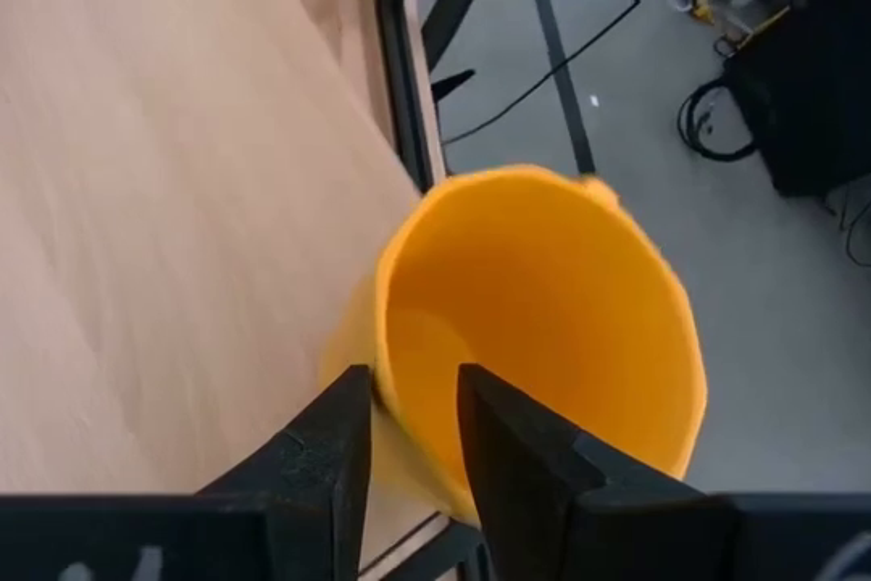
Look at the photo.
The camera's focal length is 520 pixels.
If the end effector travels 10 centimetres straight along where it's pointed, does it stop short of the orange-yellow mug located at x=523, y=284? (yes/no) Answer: no
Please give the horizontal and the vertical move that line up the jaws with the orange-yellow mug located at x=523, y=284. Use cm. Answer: right: 3.6 centimetres; up: 0.3 centimetres
